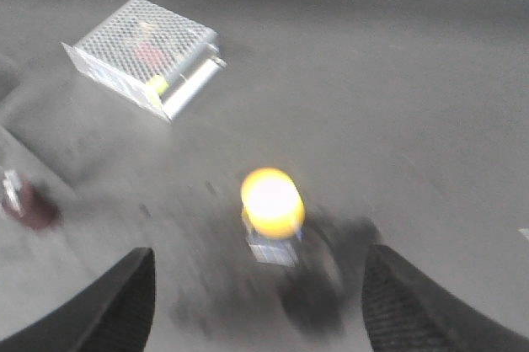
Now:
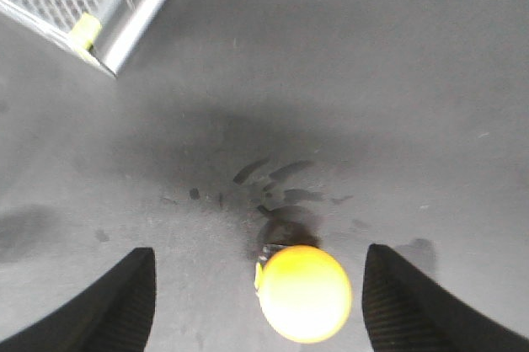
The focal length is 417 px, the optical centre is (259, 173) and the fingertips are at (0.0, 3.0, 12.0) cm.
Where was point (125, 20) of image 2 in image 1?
[180, 85]
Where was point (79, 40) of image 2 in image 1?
[153, 89]
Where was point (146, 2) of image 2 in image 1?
[194, 77]
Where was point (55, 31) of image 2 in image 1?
[138, 84]
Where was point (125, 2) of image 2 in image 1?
[182, 77]
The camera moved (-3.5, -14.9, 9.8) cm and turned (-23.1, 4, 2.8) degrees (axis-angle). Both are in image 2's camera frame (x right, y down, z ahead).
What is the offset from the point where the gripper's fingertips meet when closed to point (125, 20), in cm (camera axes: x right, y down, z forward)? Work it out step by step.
Match in image 1: (180, 85)
Lens distortion: small
Without the rotation = (180, 85) rotated by (23.1, -4, -2.8) degrees = (121, -117)
Disparity in y = -117 - 20 = -137 px
Pixels from centre = -117 - 173 = -290 px
Depth = (focal length * move down - pixels from centre * move ahead) / disparity = (417 * (-14.9) - (-290) * 9.8) / (-137) = (-6213.3 - (-2842)) / (-137) = -3371.3 / (-137) = 24.6 cm
Right of the camera = (x - centre x) * depth / focal length = (125 - 259) * 24.6 / 417 = -7.9 cm
Down from the camera = (y - centre y) * depth / focal length = (20 - 173) * 24.6 / 417 = -9.0 cm
From the fingertips = (right, down, depth) - fingertips = (-7.9, -9.0, 24.6) - (0.0, 3.0, 12.0) = (-7.9, -12.0, 12.6) cm
Is that point where the fingertips would close? no
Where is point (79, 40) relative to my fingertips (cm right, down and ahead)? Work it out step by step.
Match in image 1: (153, 89)
Lens distortion: small
Without the rotation = (153, 89) rotated by (23.1, -4, -2.8) degrees = (88, -110)
Disparity in y = -110 - 40 = -150 px
Pixels from centre = -110 - 173 = -283 px
Depth = (focal length * move down - pixels from centre * move ahead) / disparity = (417 * (-14.9) - (-283) * 9.8) / (-150) = (-6213.3 - (-2773.4)) / (-150) = -3439.9 / (-150) = 22.9 cm
Right of the camera = (x - centre x) * depth / focal length = (79 - 259) * 22.9 / 417 = -9.9 cm
Down from the camera = (y - centre y) * depth / focal length = (40 - 173) * 22.9 / 417 = -7.3 cm
From the fingertips = (right, down, depth) - fingertips = (-9.9, -7.3, 22.9) - (0.0, 3.0, 12.0) = (-9.9, -10.3, 10.9) cm
Is that point where the fingertips would close? no
